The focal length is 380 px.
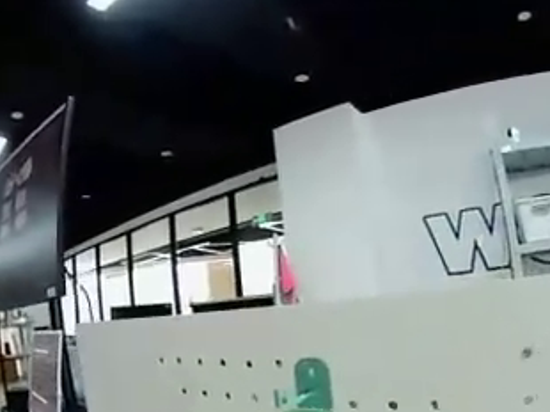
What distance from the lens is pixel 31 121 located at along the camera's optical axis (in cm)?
267.5

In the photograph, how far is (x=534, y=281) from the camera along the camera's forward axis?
15.3 cm

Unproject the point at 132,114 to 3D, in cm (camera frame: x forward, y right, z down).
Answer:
(299.0, -120.9, -81.5)

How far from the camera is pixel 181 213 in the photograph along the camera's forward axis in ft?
15.32

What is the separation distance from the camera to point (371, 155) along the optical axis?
113.13 inches

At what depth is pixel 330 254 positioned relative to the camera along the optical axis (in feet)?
9.06

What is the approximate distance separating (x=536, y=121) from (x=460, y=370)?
275.8cm

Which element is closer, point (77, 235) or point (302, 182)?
point (302, 182)

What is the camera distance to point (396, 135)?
2.81m

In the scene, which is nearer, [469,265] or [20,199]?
[20,199]

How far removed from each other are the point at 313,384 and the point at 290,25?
8.062 feet

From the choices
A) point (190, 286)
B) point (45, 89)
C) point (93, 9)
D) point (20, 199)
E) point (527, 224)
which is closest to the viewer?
point (20, 199)

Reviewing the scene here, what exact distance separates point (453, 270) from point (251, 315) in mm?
2499

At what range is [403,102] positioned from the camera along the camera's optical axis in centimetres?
287.1

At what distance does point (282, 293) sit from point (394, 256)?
882 millimetres

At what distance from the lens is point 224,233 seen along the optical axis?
4.24m

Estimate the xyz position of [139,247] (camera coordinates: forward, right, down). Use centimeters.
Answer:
(502.6, -191.0, 52.9)

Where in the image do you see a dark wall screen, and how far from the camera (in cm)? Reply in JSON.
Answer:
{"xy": [18, 210], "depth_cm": 64.8}
